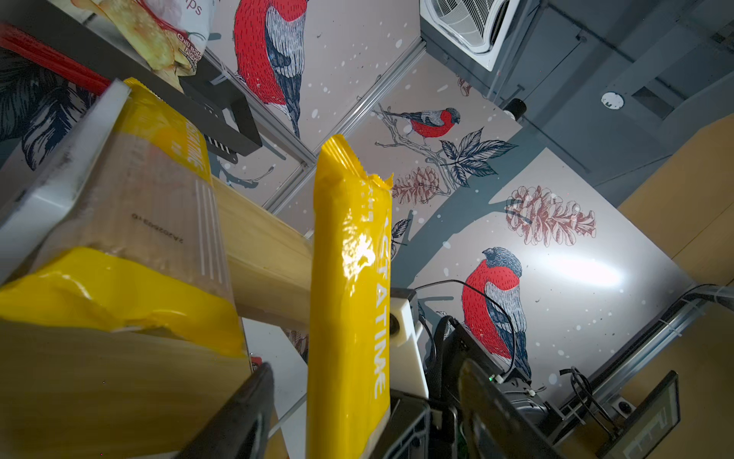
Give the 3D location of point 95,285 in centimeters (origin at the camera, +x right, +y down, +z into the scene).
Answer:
(-9.9, 2.1, 9.4)

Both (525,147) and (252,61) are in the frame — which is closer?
(252,61)

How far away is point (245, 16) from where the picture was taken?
0.472 metres

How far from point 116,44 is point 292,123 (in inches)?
19.70

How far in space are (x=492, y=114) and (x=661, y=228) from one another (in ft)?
2.817

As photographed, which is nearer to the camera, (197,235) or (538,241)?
(197,235)

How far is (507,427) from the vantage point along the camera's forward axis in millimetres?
64

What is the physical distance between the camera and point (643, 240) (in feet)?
2.284

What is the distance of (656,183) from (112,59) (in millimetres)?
1979

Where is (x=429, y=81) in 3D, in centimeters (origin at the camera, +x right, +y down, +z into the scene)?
(21.3, -44.5, 86.4)

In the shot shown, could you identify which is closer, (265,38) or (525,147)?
(265,38)

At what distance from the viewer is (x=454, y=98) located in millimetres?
834

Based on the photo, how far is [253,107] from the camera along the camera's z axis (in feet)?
1.820

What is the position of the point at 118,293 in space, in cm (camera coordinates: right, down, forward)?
(-9.6, 2.5, 10.0)

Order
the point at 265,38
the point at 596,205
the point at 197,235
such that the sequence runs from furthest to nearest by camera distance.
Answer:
1. the point at 596,205
2. the point at 265,38
3. the point at 197,235

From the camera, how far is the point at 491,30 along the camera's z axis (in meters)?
2.110

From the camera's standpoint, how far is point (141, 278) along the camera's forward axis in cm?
11.0

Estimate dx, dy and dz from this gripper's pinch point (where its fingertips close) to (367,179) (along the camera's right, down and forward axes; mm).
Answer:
(2, -69, 20)

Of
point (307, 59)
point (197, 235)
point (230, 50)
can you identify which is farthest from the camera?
point (307, 59)

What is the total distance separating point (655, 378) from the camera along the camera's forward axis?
655 millimetres

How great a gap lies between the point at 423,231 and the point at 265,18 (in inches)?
24.73

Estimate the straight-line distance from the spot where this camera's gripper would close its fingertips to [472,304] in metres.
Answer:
0.767

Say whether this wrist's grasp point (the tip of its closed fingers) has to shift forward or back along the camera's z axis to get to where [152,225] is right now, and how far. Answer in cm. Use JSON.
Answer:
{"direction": "forward", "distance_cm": 4.1}

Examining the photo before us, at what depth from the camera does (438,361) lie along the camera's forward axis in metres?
0.271

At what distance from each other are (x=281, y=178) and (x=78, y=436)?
73.7 centimetres

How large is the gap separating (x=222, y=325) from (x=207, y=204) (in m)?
0.107

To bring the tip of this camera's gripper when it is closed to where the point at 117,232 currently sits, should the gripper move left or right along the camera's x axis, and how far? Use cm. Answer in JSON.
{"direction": "left", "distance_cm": 10.9}
